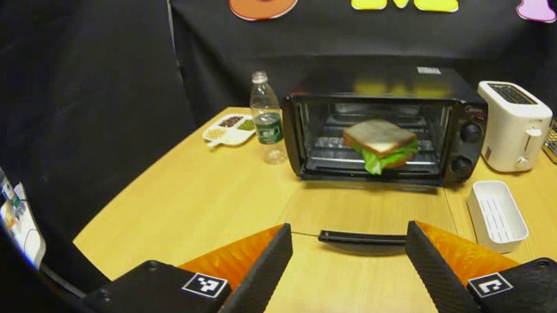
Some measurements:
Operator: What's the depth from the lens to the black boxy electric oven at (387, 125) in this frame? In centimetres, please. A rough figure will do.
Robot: 45 centimetres
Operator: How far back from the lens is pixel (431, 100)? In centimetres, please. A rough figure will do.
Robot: 30 centimetres
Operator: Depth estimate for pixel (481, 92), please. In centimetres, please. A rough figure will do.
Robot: 39 centimetres
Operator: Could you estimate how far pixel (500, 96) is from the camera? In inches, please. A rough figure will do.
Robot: 13 inches
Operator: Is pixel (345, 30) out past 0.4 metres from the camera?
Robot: yes
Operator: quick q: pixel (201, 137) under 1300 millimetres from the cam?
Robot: yes
